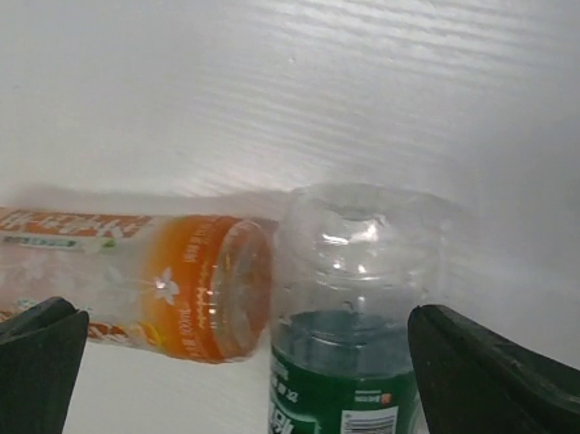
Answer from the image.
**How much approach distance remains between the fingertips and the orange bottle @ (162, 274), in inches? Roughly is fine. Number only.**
2

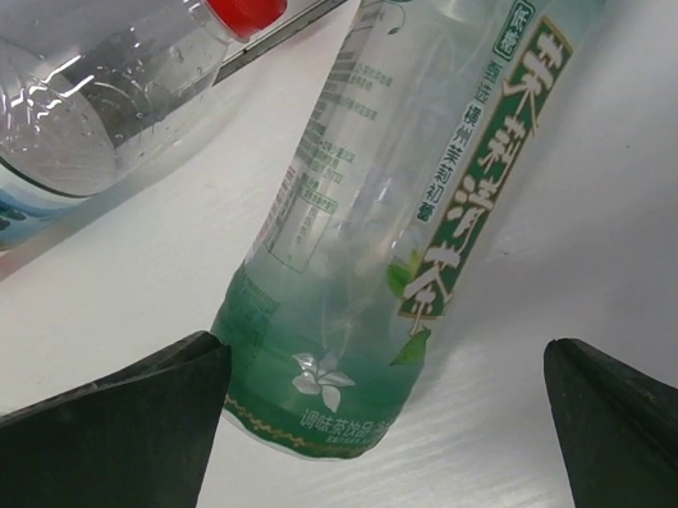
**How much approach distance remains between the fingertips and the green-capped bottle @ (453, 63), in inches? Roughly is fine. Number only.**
2

